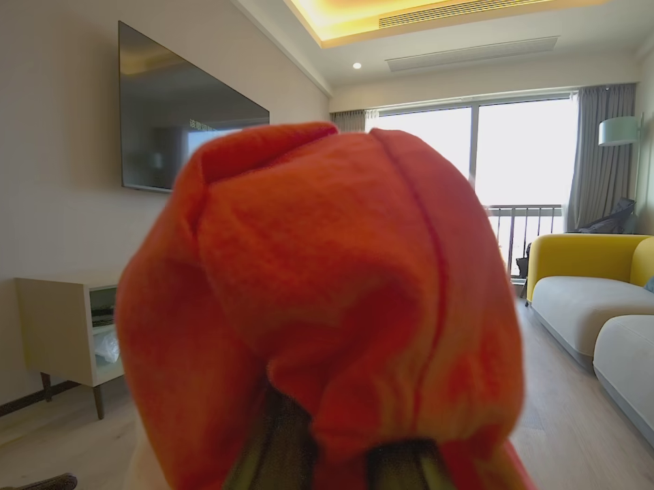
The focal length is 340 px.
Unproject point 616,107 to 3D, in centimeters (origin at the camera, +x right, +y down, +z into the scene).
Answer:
(251.0, -119.1, 276.6)

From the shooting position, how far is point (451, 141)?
3447 mm

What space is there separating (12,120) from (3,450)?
1.152m

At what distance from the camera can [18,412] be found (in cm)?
129.1

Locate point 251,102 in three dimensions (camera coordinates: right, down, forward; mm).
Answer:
(-527, -996, 2372)

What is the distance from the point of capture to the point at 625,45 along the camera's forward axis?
265.0 cm

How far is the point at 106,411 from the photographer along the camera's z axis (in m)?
1.307

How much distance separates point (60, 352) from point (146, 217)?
73.7 centimetres

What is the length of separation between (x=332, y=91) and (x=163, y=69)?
2.391 meters

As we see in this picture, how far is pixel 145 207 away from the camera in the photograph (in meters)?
1.737

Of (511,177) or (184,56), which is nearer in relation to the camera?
(184,56)

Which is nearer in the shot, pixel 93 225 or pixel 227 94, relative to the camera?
pixel 93 225

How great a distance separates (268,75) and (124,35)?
4.368 ft

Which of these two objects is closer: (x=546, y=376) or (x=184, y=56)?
(x=546, y=376)

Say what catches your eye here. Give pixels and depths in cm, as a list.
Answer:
- low cabinet (73, 326): 118.9 cm
- television (176, 116): 181.1 cm

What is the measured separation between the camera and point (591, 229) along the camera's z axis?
2674mm

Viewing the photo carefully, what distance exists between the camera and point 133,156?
1604mm

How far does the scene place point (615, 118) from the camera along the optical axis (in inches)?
108.94
